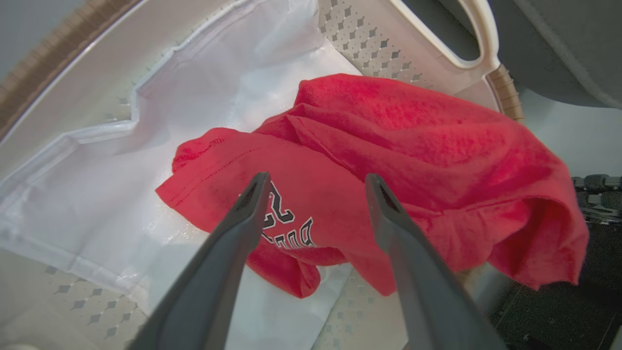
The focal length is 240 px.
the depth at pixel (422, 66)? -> That's 17.4 cm.
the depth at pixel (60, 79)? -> That's 10.6 cm.
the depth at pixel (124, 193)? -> That's 16.8 cm.
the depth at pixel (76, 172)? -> That's 13.6 cm.
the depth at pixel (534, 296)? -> That's 26.5 cm.
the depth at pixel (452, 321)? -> That's 5.7 cm.
